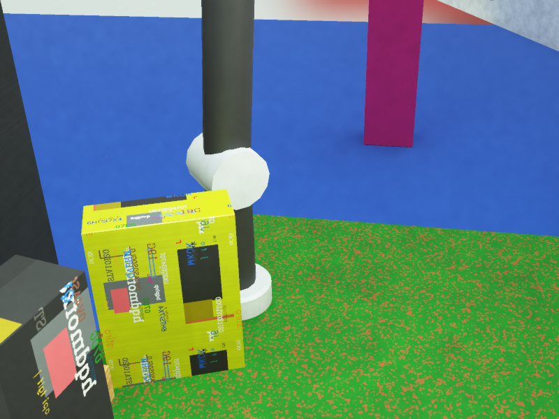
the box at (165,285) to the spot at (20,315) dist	30.6 centimeters
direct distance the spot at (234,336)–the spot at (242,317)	9.2 centimeters
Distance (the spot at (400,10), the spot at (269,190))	85.6 centimeters
